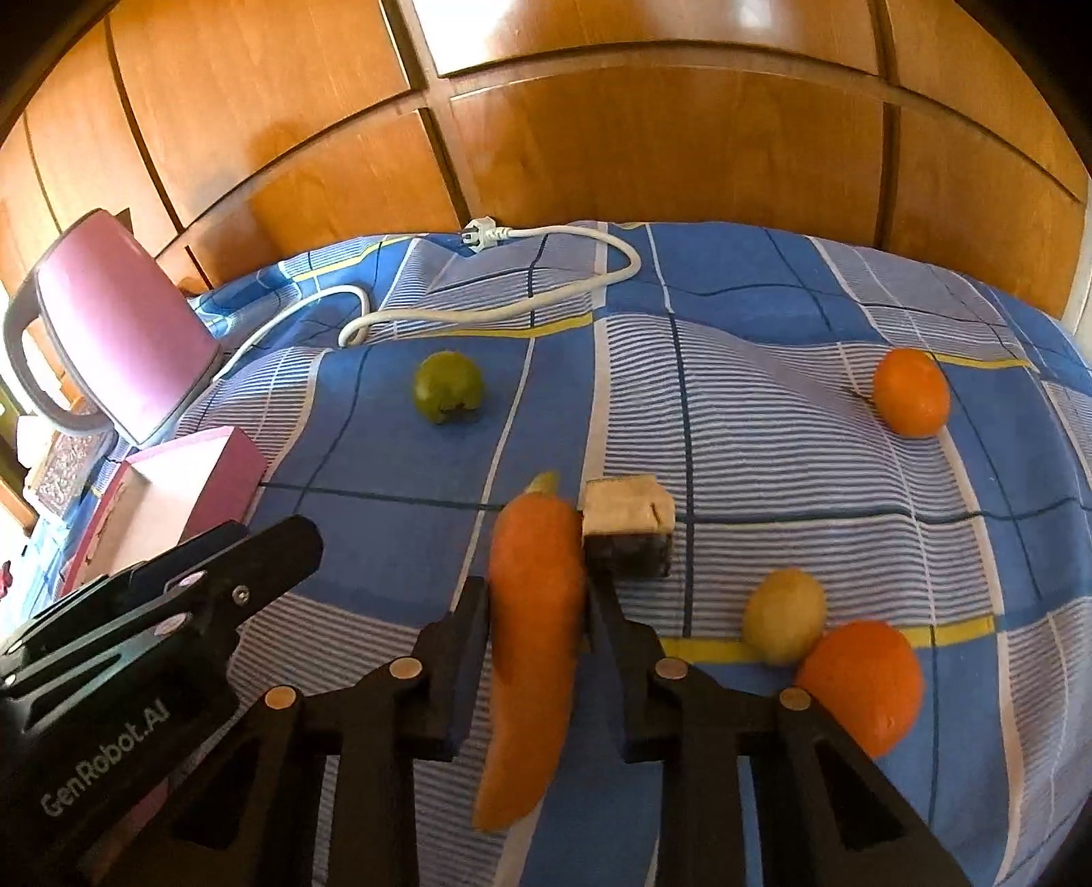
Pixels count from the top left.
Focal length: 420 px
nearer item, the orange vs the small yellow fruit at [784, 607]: the orange
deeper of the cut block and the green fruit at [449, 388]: the green fruit
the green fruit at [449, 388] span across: 32 millimeters
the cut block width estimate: 25 millimeters
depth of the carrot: 106 millimeters
